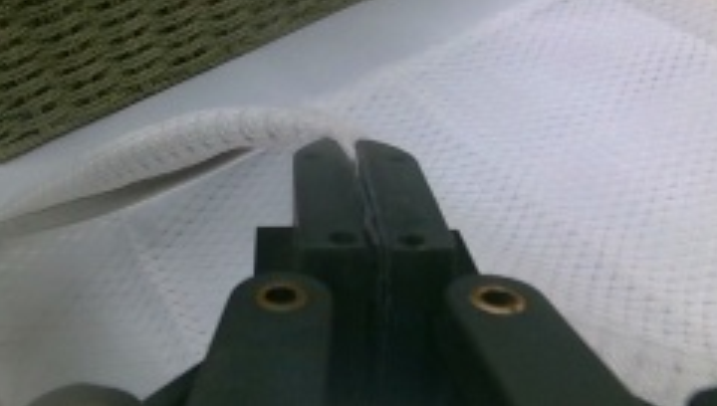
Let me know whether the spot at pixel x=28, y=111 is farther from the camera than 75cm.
no
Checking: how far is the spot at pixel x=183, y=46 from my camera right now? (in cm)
Around 33.9cm.
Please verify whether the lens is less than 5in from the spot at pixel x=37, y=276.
no
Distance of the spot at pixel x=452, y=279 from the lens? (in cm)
8.4cm.
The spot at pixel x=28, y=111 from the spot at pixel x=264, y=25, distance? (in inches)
Estimated: 5.4in.
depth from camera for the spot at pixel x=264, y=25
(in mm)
About 363mm.
